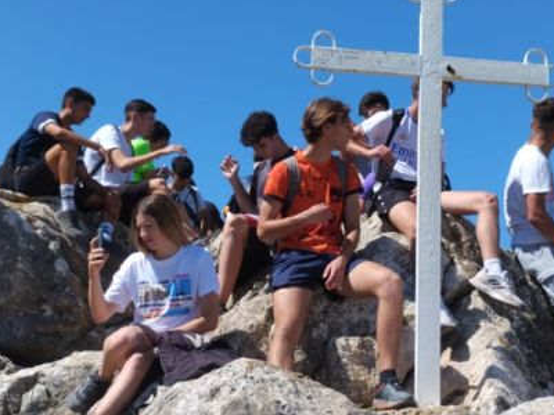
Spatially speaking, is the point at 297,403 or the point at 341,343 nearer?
the point at 297,403

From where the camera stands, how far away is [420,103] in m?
7.80

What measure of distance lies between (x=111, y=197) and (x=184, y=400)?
6.06 meters

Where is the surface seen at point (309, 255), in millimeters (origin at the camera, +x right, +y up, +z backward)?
(219, -317, -7630)

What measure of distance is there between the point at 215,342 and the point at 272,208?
1.08m

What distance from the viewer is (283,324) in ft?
24.1

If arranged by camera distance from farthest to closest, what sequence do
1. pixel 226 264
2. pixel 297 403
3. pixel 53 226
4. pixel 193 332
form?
pixel 53 226
pixel 226 264
pixel 193 332
pixel 297 403

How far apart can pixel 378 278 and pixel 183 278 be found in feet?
4.17

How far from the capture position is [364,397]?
7.70m

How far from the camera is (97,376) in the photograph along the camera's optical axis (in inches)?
275

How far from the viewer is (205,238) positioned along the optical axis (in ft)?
38.0

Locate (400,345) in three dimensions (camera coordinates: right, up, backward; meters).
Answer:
(0.84, -0.92, -7.70)

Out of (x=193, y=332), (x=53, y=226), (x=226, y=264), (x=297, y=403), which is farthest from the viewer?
(x=53, y=226)

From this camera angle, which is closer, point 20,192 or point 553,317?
point 553,317

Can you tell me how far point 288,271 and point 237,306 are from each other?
1315mm

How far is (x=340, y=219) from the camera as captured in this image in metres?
8.02

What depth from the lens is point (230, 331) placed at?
27.7ft

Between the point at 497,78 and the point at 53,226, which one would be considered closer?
the point at 497,78

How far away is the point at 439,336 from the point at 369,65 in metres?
1.87

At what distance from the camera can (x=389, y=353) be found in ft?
23.7

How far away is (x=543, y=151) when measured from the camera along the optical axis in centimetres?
834

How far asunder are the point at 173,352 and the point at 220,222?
18.7 ft

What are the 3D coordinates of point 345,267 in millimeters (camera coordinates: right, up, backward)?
(466, -407, -7761)
